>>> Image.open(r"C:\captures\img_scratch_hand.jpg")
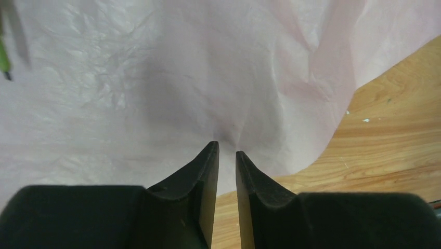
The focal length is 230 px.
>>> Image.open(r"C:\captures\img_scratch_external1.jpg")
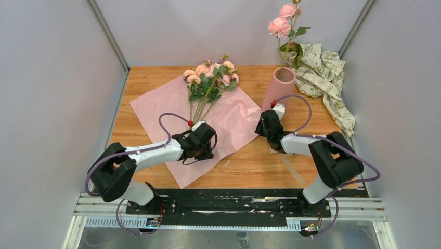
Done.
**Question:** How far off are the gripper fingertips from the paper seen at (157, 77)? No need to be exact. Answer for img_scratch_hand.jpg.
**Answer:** Approx. 6 centimetres

